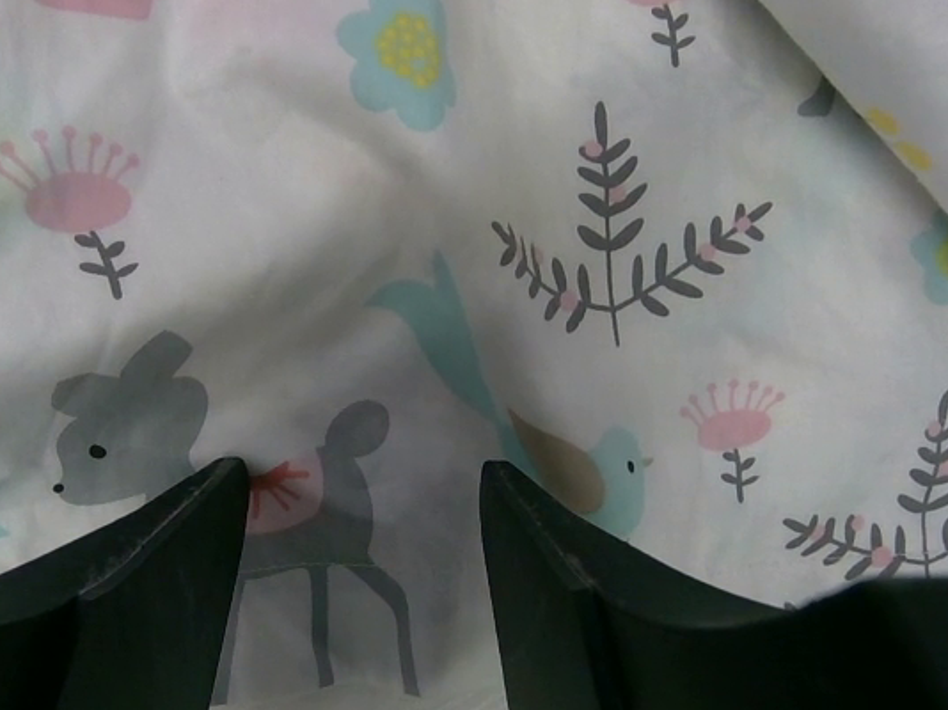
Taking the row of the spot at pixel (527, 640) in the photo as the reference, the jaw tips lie above it.
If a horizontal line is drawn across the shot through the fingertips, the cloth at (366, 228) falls above it.
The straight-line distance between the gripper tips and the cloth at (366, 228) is 51 millimetres.
